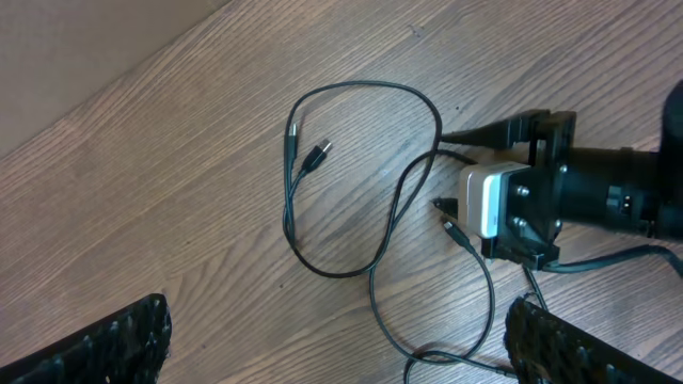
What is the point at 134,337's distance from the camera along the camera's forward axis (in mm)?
79

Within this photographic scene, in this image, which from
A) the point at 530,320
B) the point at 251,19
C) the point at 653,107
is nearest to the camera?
the point at 530,320

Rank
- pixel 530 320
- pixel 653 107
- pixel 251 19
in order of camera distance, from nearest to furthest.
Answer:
pixel 530 320, pixel 653 107, pixel 251 19

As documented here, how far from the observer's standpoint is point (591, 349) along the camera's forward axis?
0.066 meters

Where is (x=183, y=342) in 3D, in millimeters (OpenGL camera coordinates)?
(-182, -171, -392)

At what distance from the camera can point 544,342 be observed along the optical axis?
78mm

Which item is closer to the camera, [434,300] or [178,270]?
[434,300]

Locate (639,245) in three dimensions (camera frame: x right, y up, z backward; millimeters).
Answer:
(286, -51, -330)

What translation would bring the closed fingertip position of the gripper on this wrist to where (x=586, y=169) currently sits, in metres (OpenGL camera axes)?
(0.165, 0.049, -0.136)

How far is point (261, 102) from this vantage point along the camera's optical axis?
397 millimetres

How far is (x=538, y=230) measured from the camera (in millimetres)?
215

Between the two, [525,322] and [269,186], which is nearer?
[525,322]

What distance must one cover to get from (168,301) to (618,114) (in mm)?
519

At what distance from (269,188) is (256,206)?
0.025 m

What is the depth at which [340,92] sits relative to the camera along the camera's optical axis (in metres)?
0.384

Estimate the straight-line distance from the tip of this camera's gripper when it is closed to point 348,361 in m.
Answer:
0.305

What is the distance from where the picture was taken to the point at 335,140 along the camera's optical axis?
1.251ft

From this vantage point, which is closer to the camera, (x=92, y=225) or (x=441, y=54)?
(x=441, y=54)

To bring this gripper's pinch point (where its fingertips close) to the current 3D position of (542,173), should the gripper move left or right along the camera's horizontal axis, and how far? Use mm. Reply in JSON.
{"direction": "right", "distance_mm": 127}

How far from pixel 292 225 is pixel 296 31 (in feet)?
0.726

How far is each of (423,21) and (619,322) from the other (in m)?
0.361

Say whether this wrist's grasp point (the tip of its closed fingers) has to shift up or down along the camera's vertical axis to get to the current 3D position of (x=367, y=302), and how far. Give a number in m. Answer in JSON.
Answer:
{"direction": "down", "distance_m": 0.082}

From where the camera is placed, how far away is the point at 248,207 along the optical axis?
391 millimetres

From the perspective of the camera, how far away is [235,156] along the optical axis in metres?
0.397

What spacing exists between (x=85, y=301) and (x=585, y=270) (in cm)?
55.5

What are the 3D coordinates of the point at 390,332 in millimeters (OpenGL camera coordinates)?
(49, -145, -360)

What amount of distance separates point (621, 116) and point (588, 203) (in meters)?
0.177
